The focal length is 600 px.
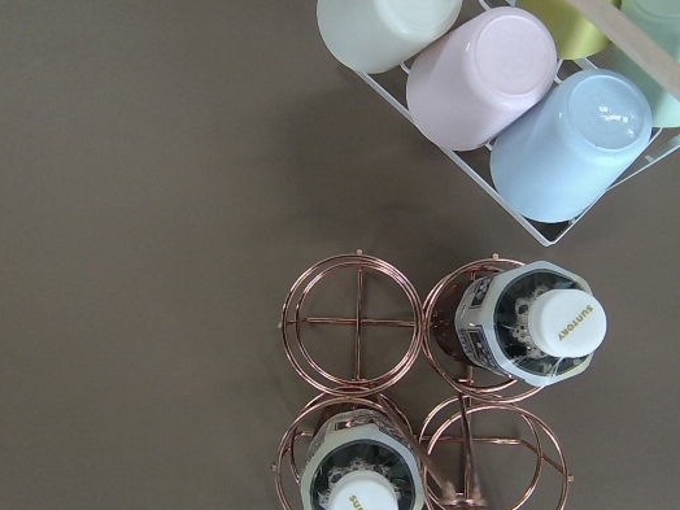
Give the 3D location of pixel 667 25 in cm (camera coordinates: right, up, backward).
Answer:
(18.2, 12.8, -33.1)

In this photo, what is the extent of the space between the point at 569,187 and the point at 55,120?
0.409 metres

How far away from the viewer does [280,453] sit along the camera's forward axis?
1.523 feet

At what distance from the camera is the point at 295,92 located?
0.502 metres

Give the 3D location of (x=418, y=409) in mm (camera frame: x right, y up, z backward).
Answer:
(62, -121, -469)

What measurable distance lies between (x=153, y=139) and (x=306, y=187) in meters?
0.132

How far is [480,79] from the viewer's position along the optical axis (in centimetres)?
33.4

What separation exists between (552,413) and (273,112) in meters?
0.329

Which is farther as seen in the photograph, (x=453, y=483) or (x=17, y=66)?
(x=17, y=66)

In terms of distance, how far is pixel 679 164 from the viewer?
475 mm

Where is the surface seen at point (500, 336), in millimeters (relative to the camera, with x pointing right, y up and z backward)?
(81, -41, -302)

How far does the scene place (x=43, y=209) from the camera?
504 millimetres

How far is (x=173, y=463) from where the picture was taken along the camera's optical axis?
1.565 ft

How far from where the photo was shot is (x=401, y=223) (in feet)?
1.592

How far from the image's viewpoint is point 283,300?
19.09 inches

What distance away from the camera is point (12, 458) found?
19.07 inches

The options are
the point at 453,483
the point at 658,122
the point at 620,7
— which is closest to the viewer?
the point at 620,7

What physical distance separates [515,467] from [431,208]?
0.703 feet

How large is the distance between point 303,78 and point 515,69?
0.218 metres

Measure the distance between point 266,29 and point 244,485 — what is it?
370 mm

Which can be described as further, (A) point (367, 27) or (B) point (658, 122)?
(B) point (658, 122)

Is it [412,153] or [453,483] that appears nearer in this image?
[453,483]

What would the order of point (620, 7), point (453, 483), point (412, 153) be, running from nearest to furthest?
point (620, 7)
point (453, 483)
point (412, 153)
